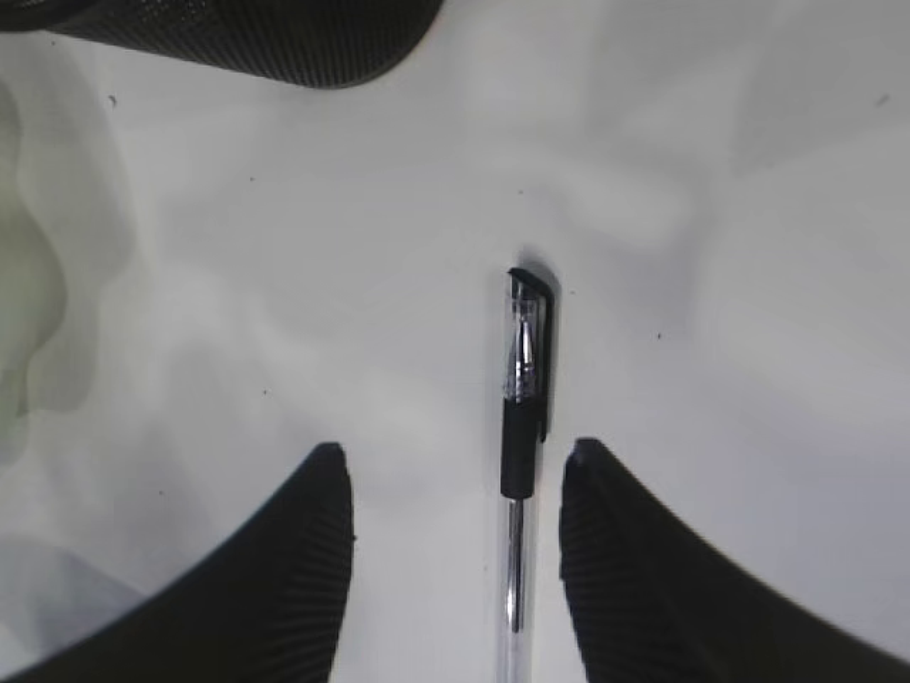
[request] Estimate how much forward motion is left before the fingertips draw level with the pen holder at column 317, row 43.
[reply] Approx. 0.083 metres.
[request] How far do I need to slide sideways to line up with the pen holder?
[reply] 0.030 metres to the left.
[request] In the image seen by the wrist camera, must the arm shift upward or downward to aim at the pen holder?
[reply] Up.
